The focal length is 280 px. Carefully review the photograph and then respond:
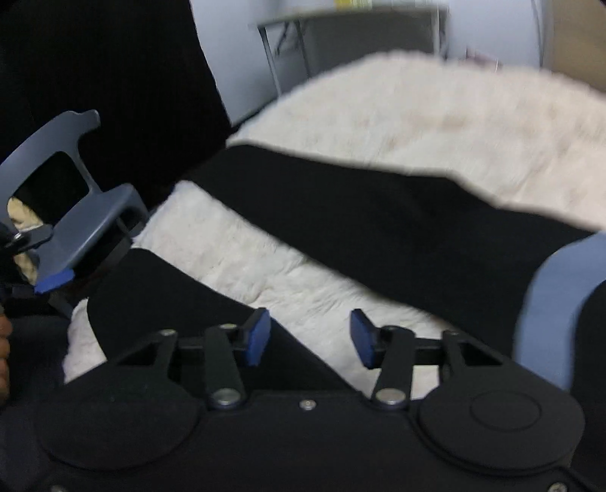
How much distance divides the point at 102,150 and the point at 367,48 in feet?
5.043

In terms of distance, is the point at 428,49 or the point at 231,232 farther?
the point at 428,49

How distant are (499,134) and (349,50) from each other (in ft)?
4.884

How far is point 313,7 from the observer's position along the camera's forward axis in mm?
1237

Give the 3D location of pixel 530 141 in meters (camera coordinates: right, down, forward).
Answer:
(0.309, -0.151, 0.283)

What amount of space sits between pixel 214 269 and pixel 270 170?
0.516 ft

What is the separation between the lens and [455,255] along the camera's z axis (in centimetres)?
21.9

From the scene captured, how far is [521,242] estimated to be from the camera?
206 mm

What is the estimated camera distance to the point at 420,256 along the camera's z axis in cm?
23.0

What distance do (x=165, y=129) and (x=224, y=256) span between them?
139.1cm

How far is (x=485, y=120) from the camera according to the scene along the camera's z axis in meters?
0.331

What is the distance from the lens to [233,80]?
1627mm

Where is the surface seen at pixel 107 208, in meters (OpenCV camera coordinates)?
(-0.506, -0.101, 0.563)

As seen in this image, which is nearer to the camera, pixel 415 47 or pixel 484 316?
pixel 484 316

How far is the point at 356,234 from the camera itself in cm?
26.4

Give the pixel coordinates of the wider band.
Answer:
[379,212]

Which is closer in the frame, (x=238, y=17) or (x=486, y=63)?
(x=486, y=63)

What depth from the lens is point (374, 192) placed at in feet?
0.965
